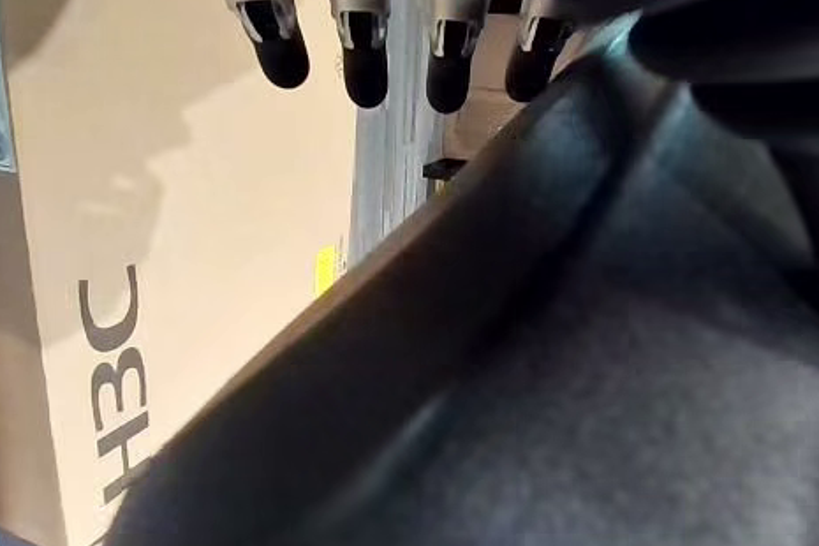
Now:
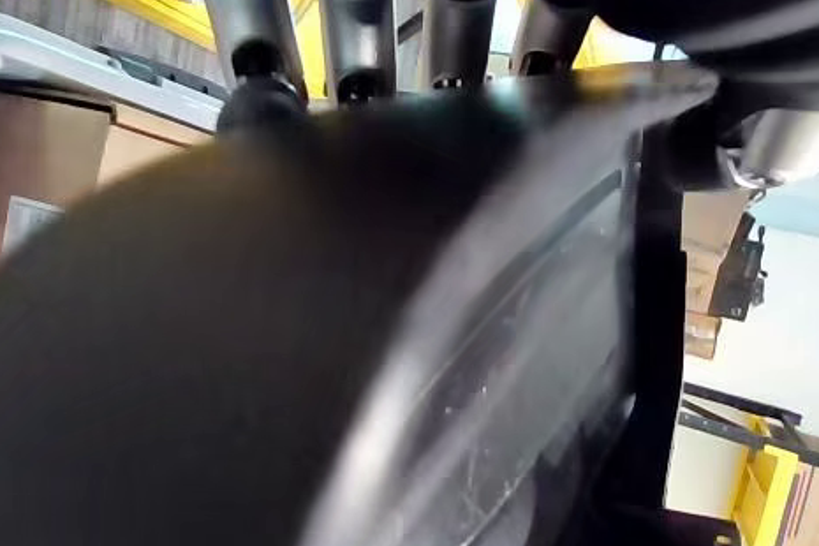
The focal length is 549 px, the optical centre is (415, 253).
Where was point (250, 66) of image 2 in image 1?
moved
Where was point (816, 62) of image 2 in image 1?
on the gripper
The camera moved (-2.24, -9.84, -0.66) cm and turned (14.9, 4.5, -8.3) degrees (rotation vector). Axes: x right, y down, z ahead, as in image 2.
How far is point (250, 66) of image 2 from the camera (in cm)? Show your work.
Same point in image 1: it moved, so can't triangulate
Depth by eye ≈ 10.9 cm
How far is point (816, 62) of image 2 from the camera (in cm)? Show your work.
Same point in image 1: it moves with the camera, so can't triangulate
Depth by eye ≈ 6.6 cm
